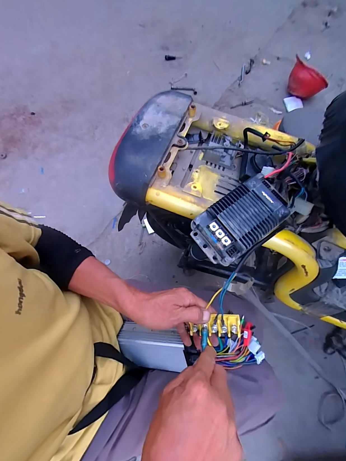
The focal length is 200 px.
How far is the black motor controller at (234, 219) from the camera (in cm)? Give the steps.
Edges: (202, 251), (277, 192)
Real size ~ 15.4 cm
Size in the image = sqrt((277 - 202)**2 + (251 - 192)**2) = 95 px
Distance = focal length * real size / size in the image = 200 * 15.4 / 95 = 32.4 cm
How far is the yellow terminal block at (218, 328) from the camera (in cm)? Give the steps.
Edges: (188, 324), (241, 326)
Real size ~ 8.8 cm
Size in the image = sqrt((241 - 188)**2 + (326 - 324)**2) = 53 px
Distance = focal length * real size / size in the image = 200 * 8.8 / 53 = 33.2 cm
